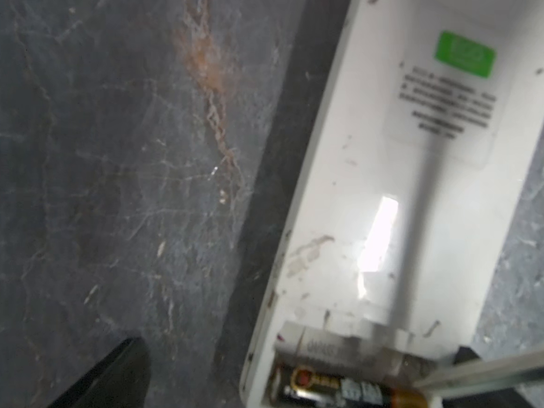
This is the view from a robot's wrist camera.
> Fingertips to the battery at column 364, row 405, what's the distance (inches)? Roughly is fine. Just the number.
1
